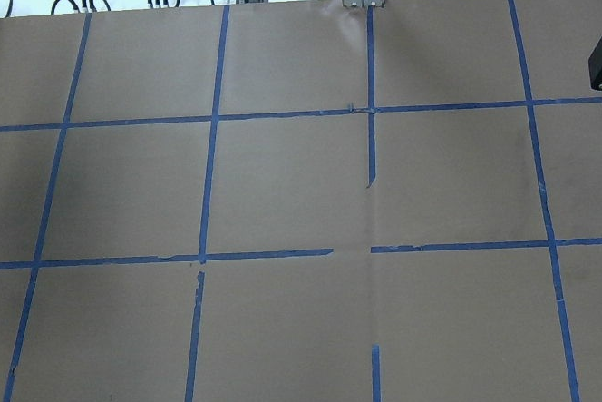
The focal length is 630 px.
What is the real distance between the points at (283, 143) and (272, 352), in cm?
32.6
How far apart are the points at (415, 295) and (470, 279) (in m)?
0.079
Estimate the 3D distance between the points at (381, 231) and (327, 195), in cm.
9.7
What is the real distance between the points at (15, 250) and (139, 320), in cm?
22.3
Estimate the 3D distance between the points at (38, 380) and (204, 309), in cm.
23.1
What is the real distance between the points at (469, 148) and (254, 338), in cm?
41.9
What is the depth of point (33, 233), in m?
0.922
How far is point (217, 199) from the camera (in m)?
0.935
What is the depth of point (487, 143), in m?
0.947
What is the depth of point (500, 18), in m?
1.042
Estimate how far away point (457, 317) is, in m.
0.836
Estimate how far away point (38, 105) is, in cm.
102.9
